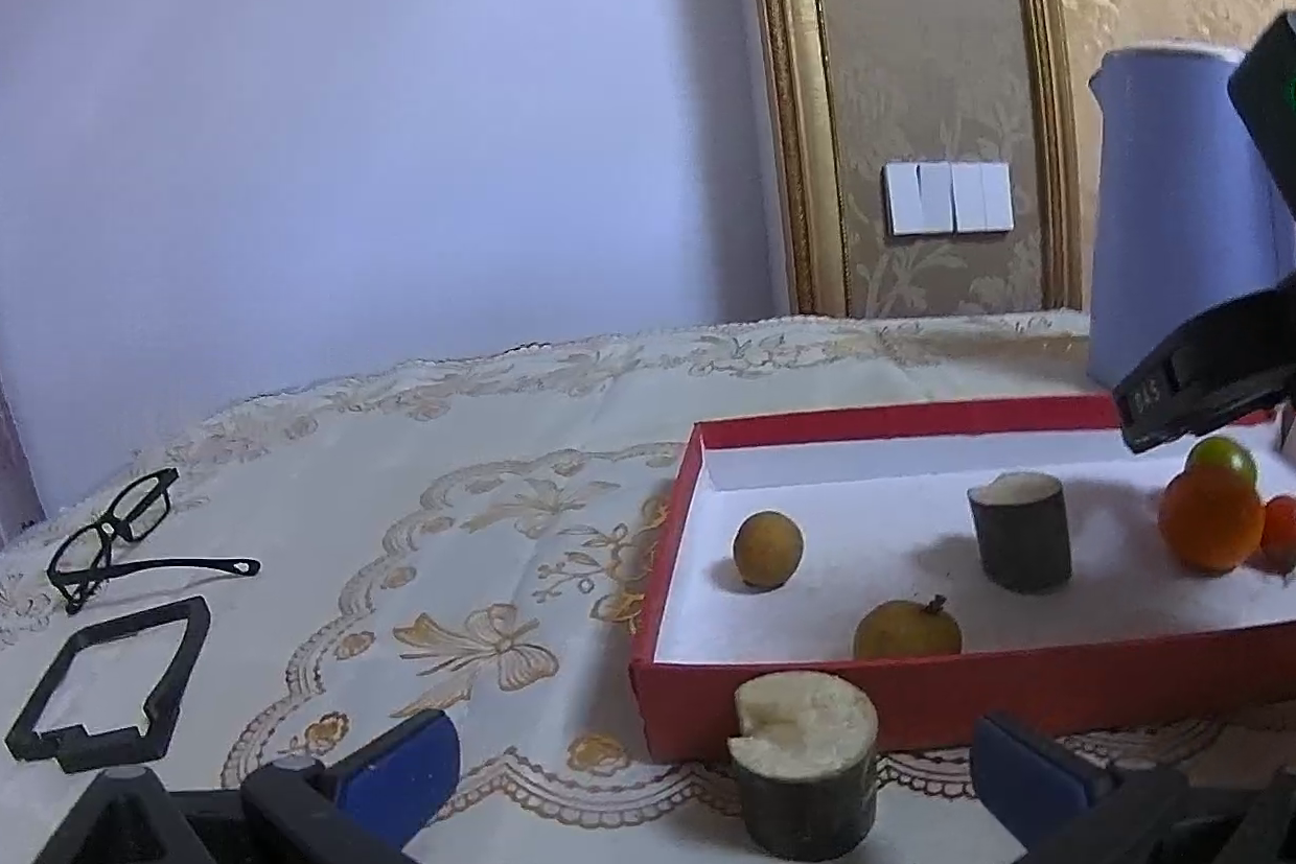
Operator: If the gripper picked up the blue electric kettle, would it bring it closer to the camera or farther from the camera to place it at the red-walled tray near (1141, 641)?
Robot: closer
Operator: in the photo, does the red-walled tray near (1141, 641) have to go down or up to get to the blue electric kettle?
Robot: up
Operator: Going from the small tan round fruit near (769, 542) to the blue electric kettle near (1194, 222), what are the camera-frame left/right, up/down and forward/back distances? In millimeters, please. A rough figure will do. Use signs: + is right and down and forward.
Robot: (260, -183, 93)
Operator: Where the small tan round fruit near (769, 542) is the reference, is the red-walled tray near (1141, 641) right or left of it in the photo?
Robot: right
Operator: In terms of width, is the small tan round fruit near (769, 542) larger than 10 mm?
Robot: yes
